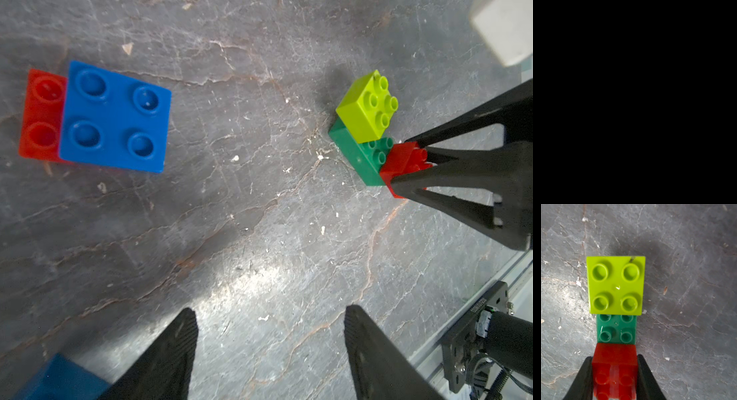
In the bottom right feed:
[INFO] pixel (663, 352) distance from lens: 5 inches
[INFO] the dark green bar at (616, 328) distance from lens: 4 inches
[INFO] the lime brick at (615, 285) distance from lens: 3 inches
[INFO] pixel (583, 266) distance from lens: 4 inches
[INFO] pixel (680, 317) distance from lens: 5 inches
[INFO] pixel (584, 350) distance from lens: 5 inches
